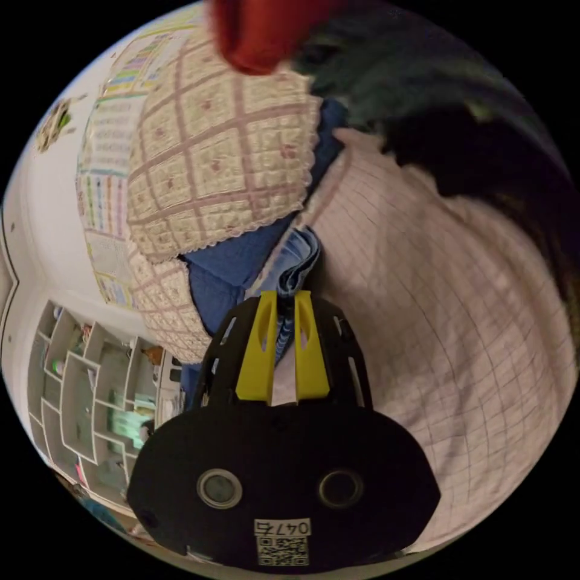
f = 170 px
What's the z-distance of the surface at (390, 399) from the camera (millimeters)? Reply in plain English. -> Depth: 155 mm.
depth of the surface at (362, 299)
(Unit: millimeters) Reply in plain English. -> Estimated at 229 mm.
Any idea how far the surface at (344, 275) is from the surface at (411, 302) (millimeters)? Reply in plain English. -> Around 121 mm, point to point.
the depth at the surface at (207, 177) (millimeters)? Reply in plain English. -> About 345 mm from the camera.
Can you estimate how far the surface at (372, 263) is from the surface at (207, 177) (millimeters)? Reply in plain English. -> It's about 439 mm.
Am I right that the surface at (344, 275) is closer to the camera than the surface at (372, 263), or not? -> Nope.
